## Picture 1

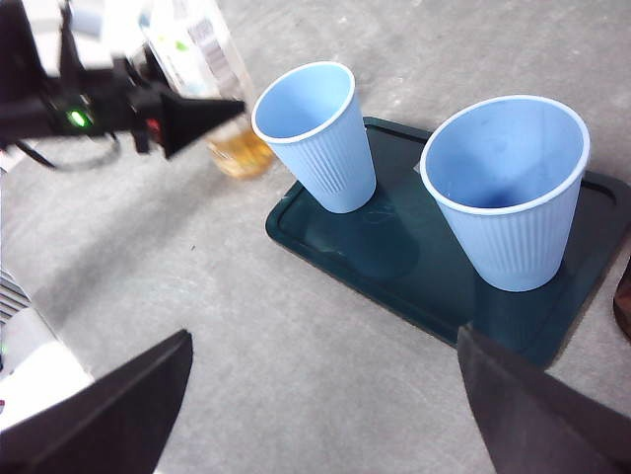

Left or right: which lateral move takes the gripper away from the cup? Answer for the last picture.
Left.

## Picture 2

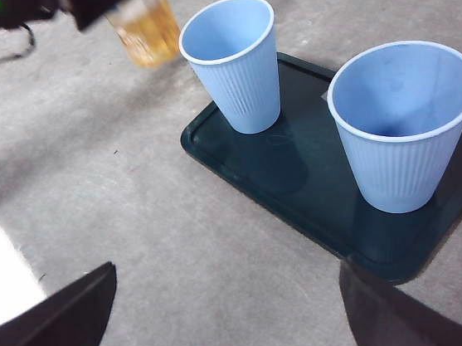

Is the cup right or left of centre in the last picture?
Right.

